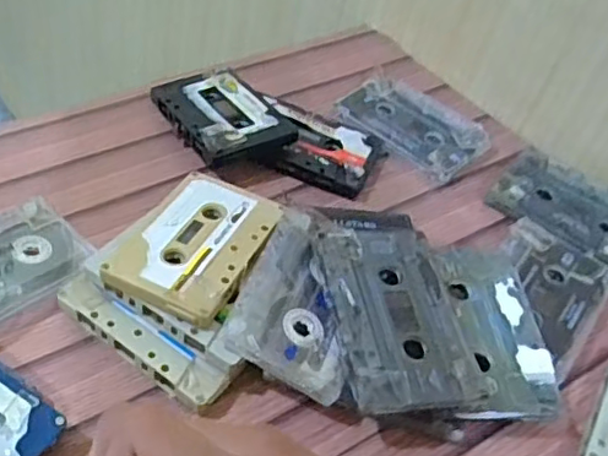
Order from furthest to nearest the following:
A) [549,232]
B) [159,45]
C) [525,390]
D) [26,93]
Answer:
1. [26,93]
2. [159,45]
3. [549,232]
4. [525,390]

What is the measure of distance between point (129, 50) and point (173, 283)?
739mm

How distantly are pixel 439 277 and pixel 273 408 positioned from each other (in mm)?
117

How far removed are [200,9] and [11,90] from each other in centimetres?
91.2

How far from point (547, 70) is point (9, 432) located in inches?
16.48

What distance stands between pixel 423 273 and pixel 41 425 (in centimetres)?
20.7

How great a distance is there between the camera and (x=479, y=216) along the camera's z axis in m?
0.46

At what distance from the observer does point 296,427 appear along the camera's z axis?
13.17 inches

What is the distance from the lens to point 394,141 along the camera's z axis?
49.8 centimetres

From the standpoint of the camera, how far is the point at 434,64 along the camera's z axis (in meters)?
0.58

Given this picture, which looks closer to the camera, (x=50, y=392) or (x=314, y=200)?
(x=50, y=392)

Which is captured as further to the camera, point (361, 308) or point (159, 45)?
point (159, 45)

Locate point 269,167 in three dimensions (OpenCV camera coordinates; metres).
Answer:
(-0.024, -0.040, 0.459)

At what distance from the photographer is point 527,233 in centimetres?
44.6

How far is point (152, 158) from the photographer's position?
0.45 meters

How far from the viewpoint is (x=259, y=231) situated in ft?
1.24

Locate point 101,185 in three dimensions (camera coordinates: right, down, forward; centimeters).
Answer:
(-12.8, -2.7, 42.1)

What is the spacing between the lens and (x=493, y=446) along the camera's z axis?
0.35m

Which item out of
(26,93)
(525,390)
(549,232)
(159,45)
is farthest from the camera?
(26,93)

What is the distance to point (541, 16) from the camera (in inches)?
19.55

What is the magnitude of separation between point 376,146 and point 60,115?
0.727ft

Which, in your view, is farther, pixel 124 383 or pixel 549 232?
pixel 549 232

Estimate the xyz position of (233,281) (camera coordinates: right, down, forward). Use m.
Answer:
(-0.036, 0.027, 0.347)
